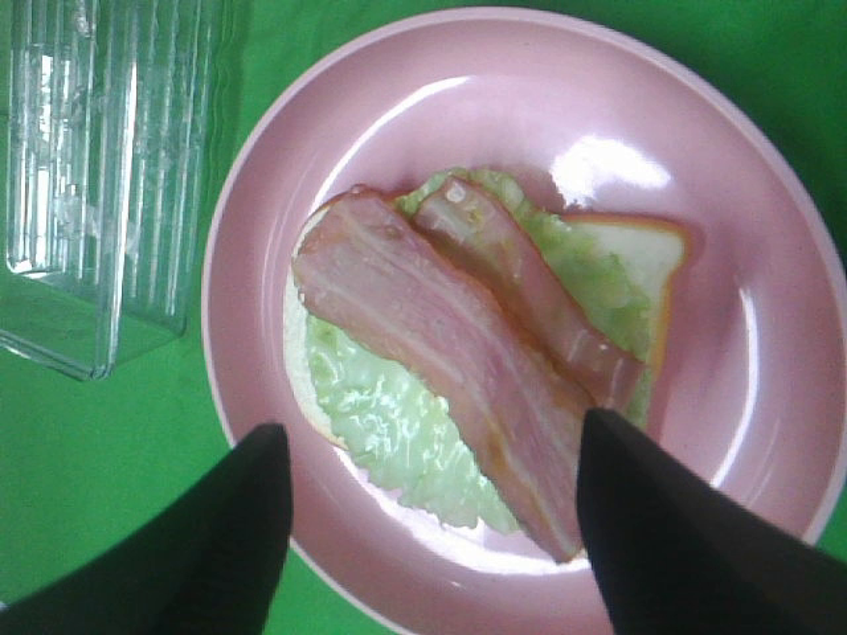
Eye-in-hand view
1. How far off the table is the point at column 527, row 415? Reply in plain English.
It's 6.2 cm up.
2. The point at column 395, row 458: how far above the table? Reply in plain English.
Its height is 2.9 cm.
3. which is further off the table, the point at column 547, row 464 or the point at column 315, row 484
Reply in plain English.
The point at column 547, row 464 is higher.
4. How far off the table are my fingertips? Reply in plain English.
The drop is 11.3 cm.
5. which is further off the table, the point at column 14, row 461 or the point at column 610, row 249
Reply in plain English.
It's the point at column 610, row 249.
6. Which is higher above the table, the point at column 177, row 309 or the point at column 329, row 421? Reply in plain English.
It's the point at column 329, row 421.
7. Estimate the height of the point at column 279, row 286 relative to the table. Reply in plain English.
Its height is 1.6 cm.
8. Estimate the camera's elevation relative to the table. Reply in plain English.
The camera is at 21.5 cm.
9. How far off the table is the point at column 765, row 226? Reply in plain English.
It's 1.8 cm up.
